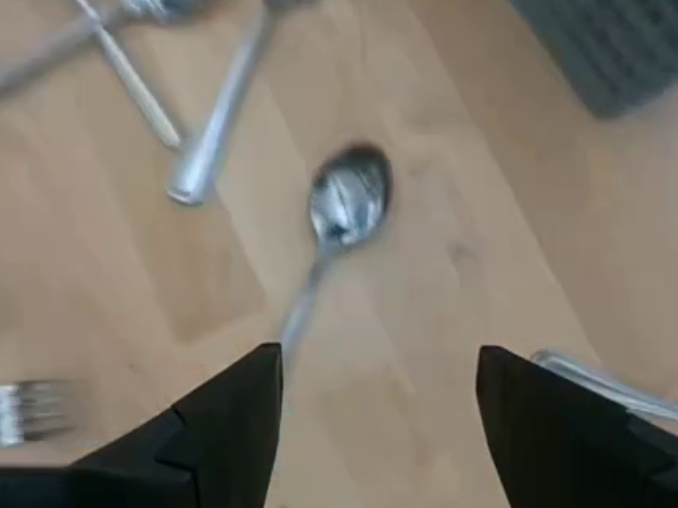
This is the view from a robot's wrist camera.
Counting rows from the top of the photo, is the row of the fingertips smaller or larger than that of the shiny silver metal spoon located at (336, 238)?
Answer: Larger.
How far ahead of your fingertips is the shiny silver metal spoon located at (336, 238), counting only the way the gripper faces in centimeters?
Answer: 15.6 centimetres.
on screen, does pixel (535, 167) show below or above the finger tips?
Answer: Above.
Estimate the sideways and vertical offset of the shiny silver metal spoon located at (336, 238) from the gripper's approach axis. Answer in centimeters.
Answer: Left 0.9 centimetres, then down 2.2 centimetres.
